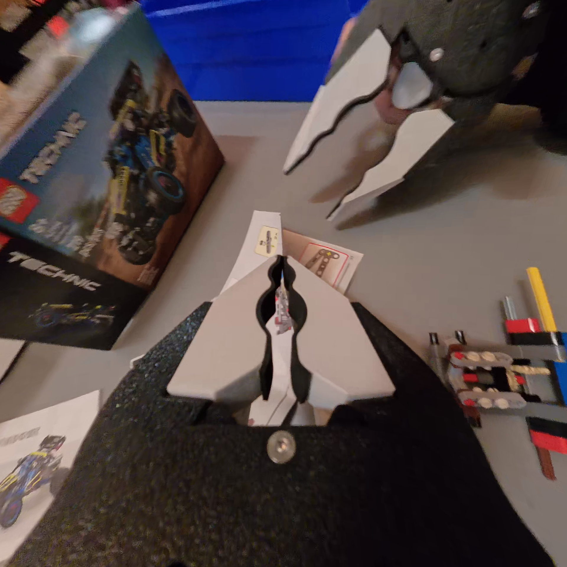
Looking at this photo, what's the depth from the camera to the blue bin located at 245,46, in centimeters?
27.3 cm
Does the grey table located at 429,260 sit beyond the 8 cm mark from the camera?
Yes
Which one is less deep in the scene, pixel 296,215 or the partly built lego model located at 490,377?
The partly built lego model located at 490,377
